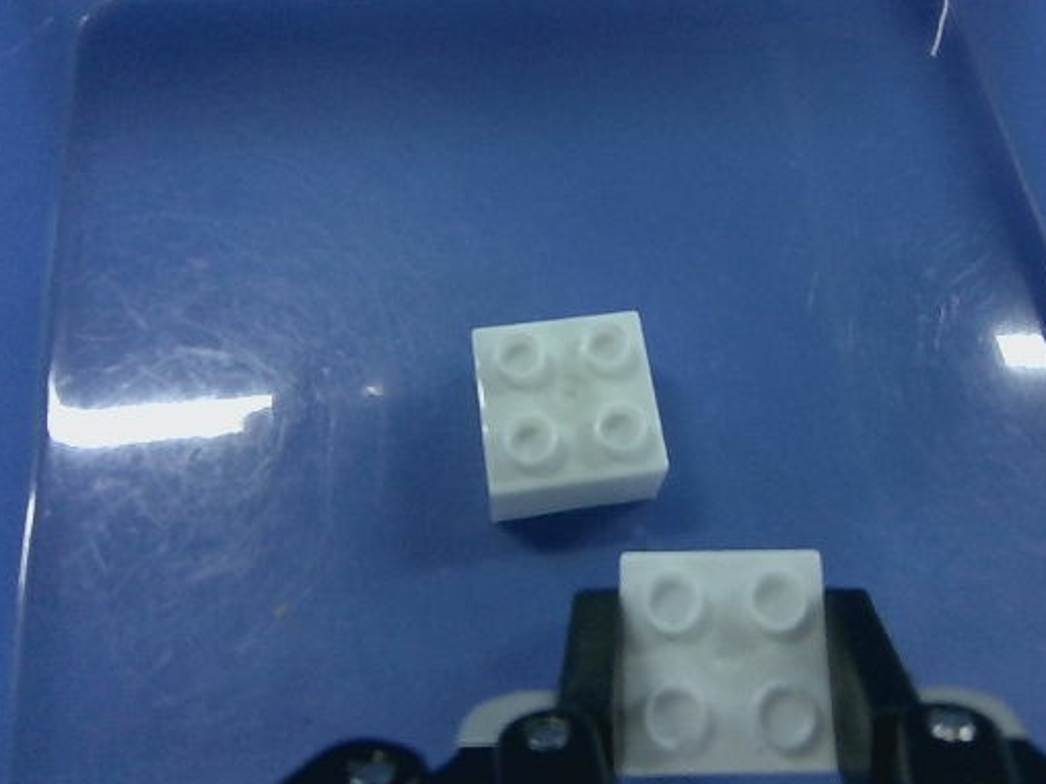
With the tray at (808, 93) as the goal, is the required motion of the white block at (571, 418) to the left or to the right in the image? Right.
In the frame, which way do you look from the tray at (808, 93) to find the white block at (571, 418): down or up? Down.
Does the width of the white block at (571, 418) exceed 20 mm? Yes.
